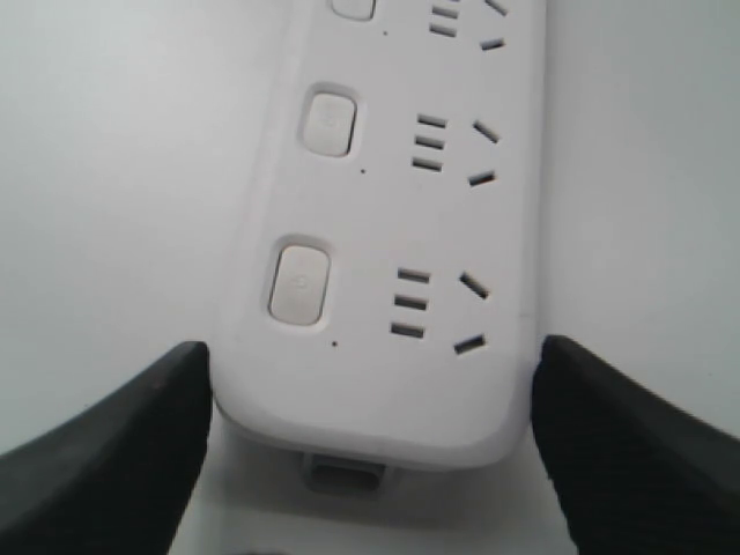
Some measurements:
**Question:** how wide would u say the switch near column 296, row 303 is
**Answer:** 1.1 cm

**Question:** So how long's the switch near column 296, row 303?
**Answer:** 1.7 cm

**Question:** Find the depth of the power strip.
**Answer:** 12.2 cm

